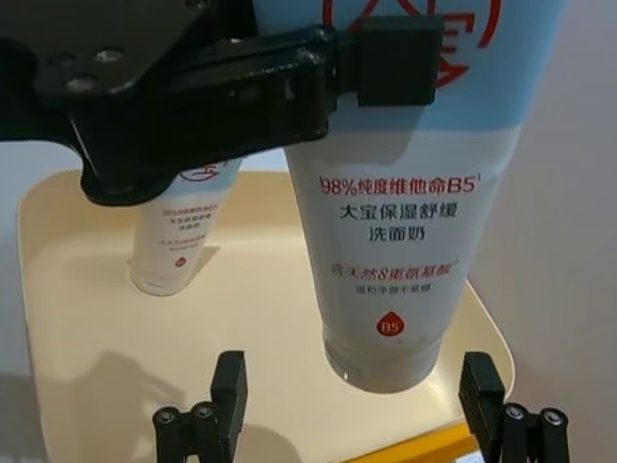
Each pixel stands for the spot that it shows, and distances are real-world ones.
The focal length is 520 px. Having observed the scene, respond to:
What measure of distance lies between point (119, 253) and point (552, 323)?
350mm

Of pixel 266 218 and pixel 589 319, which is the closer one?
pixel 589 319

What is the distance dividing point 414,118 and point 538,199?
32.9 cm

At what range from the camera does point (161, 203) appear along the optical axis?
0.35 metres

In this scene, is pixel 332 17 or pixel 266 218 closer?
pixel 332 17

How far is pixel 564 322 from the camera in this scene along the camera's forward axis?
0.38 m

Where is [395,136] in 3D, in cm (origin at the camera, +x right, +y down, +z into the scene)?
(1.9, -2.1, 11.6)

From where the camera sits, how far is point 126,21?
0.10m

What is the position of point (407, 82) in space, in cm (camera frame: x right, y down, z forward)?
(1.9, -2.9, 10.3)

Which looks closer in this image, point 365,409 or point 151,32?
point 151,32

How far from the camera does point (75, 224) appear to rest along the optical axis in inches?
16.20

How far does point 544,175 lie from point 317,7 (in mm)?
348

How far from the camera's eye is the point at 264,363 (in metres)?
0.42

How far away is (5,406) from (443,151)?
1.101ft

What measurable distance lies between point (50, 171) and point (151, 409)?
0.24m

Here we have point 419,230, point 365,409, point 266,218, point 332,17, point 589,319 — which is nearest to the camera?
point 332,17

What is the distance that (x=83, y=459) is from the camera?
326 mm

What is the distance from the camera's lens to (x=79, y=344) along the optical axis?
14.79 inches

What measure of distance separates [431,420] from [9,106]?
0.40m

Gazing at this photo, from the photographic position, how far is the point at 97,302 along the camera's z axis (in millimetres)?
400

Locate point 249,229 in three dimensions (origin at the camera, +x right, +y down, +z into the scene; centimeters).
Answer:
(-5.6, -0.1, 49.2)

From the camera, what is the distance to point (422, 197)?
12.6cm

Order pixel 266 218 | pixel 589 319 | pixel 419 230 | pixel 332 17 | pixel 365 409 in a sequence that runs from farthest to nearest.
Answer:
pixel 266 218
pixel 365 409
pixel 589 319
pixel 419 230
pixel 332 17
